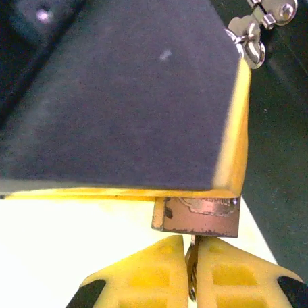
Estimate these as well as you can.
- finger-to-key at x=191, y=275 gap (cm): 2
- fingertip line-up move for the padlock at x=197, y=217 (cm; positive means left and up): [+0, +2]
